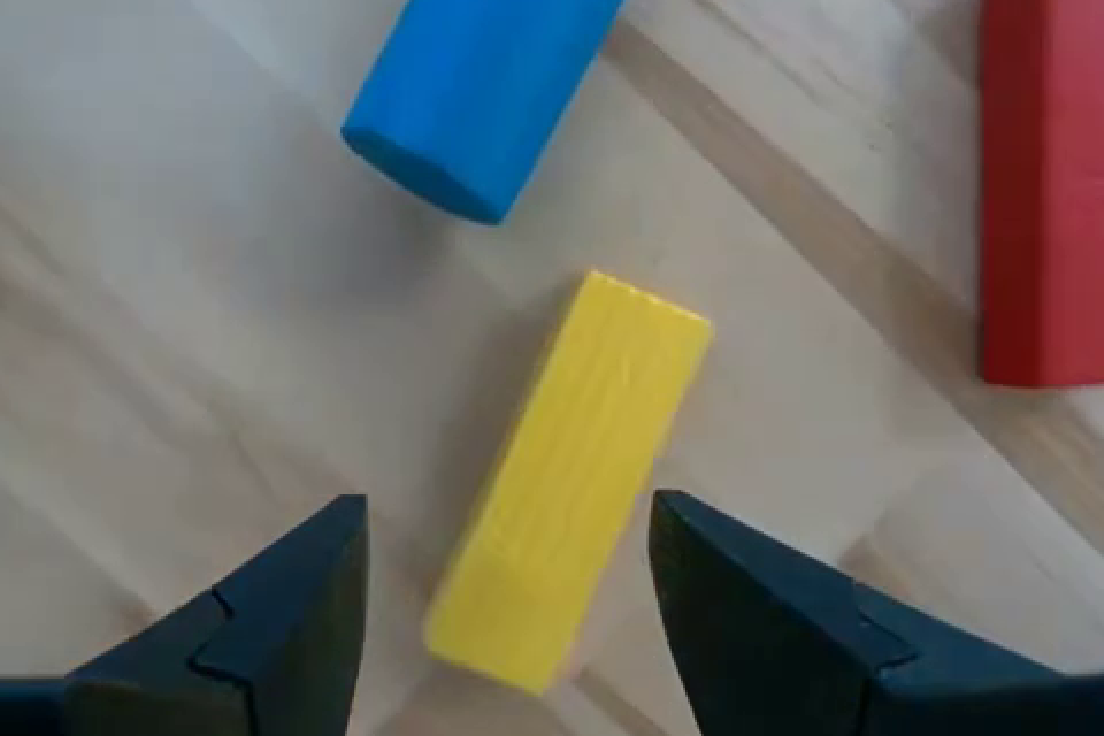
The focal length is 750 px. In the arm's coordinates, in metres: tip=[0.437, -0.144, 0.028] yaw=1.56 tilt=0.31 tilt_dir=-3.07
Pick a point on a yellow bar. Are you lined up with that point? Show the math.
Yellow bar: at (571, 479)
Spot straight below the gripper: (508, 499)
Offset right in the picture ≈ 0.011 m
Offset up in the picture ≈ 0.004 m
Picture right, in the arm's axes = (cos(yaw), sin(yaw)) = (cos(1.56), sin(1.56)) = (0.011, 1.000)
Picture up, in the arm's axes = (-sin(yaw), cos(yaw)) = (-1.000, 0.011)
Move = offset right × picture right + offset up × picture up = 0.011 × (0.011, 1.000) + 0.004 × (-1.000, 0.011) = (-0.004, 0.011) m
Target = tip + move = (0.437, -0.144) + (-0.004, 0.011) = (0.433, -0.133) m
Distance to move = √((-0.004)² + 0.011²) = 0.012 m
Lined up (within 0.02 m)? 0.012 < 0.02, so yes
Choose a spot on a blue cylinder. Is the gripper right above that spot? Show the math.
Blue cylinder: at (484, 86)
Spot straight below the gripper: (508, 499)
Offset right in the picture ≈ -0.005 m
Offset up in the picture ≈ 0.066 m
Picture right, in the arm's axes = (cos(yaw), sin(yaw)) = (cos(1.56), sin(1.56)) = (0.011, 1.000)
Picture up, in the arm's axes = (-sin(yaw), cos(yaw)) = (-1.000, 0.011)
Move = offset right × picture right + offset up × picture up = -0.005 × (0.011, 1.000) + 0.066 × (-1.000, 0.011) = (-0.066, -0.004) m
Target = tip + move = (0.437, -0.144) + (-0.066, -0.004) = (0.371, -0.148) m
Distance to move = √((-0.066)² + (-0.004)²) = 0.066 m
Lined up (within 0.02 m)? 0.066 ≥ 0.02, so no
